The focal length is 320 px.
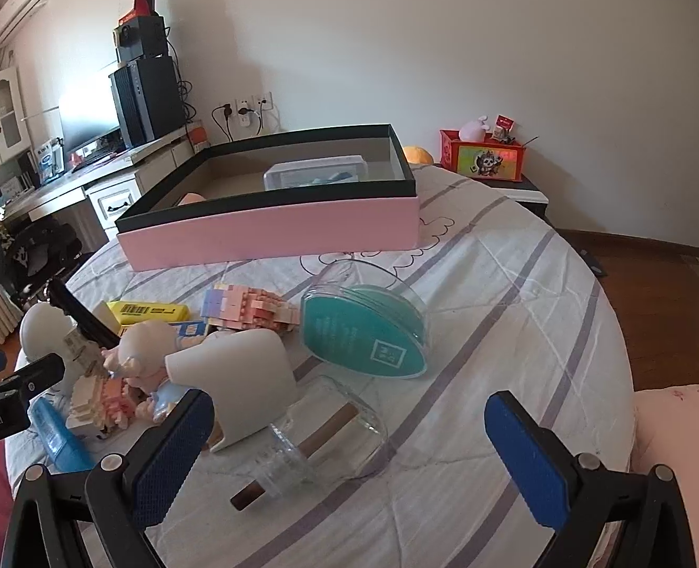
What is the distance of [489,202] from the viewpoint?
0.318 meters

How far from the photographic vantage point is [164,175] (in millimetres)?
1094

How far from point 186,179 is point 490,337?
0.404 m

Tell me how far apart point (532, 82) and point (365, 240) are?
1.465m

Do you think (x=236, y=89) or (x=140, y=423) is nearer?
(x=140, y=423)

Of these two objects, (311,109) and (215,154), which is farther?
(311,109)

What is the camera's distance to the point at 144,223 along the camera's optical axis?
25.3 cm

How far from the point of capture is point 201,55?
109.7cm

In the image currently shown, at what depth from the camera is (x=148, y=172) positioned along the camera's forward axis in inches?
38.85

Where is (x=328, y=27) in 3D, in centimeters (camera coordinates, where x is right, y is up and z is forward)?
(-8.2, 107.7, 104.2)

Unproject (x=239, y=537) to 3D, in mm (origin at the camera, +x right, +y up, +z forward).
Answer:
(-47, -106, 100)

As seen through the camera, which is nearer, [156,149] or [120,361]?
[120,361]

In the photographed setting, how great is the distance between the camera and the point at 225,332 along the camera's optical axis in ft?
0.529

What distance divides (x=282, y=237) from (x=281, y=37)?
1323 millimetres

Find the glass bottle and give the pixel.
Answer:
[322, 436]

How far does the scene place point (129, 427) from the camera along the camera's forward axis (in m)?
0.143

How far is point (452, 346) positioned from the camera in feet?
0.580

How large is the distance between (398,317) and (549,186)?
1673 millimetres
